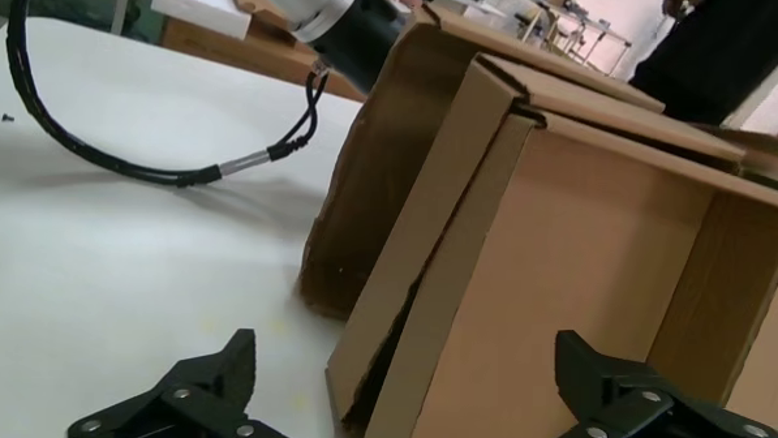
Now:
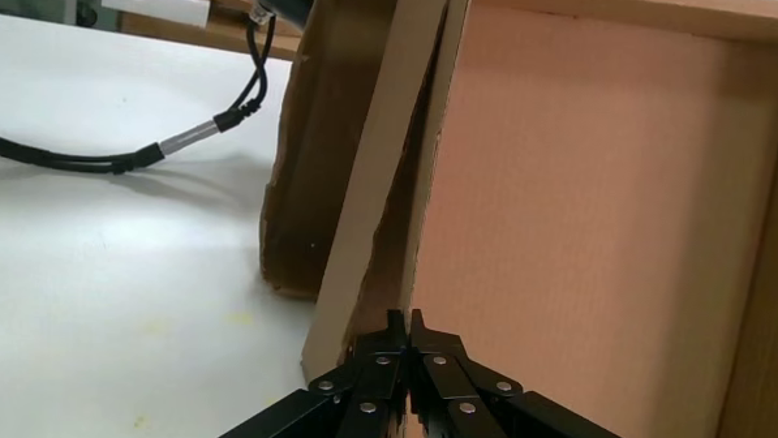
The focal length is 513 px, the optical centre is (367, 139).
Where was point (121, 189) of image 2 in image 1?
[183, 201]
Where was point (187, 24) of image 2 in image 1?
[227, 34]
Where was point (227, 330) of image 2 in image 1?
[266, 335]
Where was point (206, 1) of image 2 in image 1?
[248, 16]
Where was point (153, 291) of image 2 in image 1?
[207, 294]
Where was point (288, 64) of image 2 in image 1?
[327, 96]
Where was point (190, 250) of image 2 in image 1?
[238, 263]
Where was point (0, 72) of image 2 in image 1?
[85, 83]
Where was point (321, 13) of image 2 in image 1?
[380, 88]
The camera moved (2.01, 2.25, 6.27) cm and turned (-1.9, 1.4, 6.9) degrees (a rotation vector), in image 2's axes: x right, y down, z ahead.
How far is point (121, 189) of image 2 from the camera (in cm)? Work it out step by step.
In image 1: (183, 201)
Lens distortion: small
With the camera's turn undone = (183, 201) rotated by (1.9, -1.4, -6.9) degrees = (177, 207)
Parallax in x = 177 - 121 = 56 px
Pixels from centre = 177 - 367 = -190 px
Depth = (focal length * move right - pixels from centre * move ahead) / parallax = (513 * 2.01 - (-190) * 6.27) / 56 = (1031.13 - (-1191.3)) / 56 = 2222.43 / 56 = 39.7 cm
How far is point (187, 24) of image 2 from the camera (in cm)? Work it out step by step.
In image 1: (227, 34)
Lens distortion: small
With the camera's turn undone = (227, 34) rotated by (1.9, -1.4, -6.9) degrees = (200, 34)
Parallax in x = 200 - 187 = 13 px
Pixels from centre = 200 - 367 = -167 px
Depth = (focal length * move right - pixels from centre * move ahead) / parallax = (513 * 2.01 - (-167) * 6.27) / 13 = (1031.13 - (-1047.09)) / 13 = 2078.22 / 13 = 159.9 cm
